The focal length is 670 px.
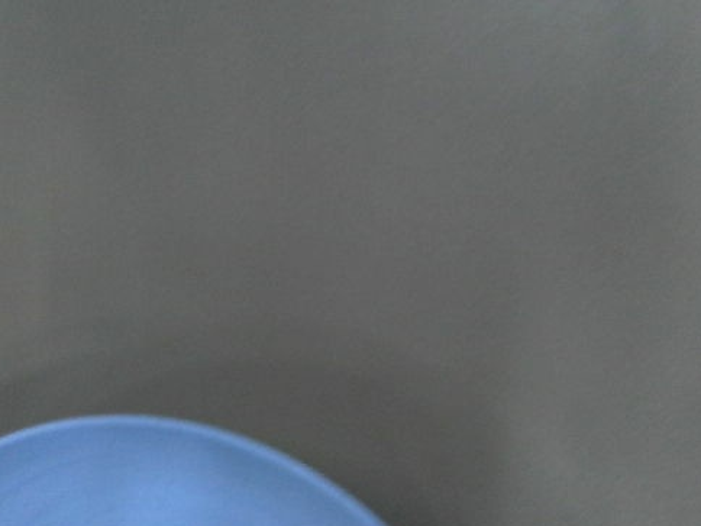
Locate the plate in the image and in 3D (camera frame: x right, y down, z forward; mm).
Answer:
[138,520], at (-73, 89, 226)

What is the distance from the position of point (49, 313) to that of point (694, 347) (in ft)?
0.703

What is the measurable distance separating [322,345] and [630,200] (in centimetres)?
10.8

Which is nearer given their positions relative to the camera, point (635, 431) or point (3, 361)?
point (635, 431)

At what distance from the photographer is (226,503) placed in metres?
0.220

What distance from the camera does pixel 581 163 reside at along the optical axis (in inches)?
8.48

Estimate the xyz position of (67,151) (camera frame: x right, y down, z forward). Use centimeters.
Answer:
(-10.0, -3.9, 23.4)

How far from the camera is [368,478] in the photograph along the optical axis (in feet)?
0.721

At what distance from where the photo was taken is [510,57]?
21.9cm

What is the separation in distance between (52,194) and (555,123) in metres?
0.172

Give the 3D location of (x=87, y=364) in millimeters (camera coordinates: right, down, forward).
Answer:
(-93, 36, 232)

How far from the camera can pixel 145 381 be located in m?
0.229

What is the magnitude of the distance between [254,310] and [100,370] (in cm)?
5.9

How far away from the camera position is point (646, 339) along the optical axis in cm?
21.2

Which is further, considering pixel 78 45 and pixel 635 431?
pixel 78 45

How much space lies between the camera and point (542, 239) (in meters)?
0.216

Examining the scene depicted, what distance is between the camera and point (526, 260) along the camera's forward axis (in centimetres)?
21.6
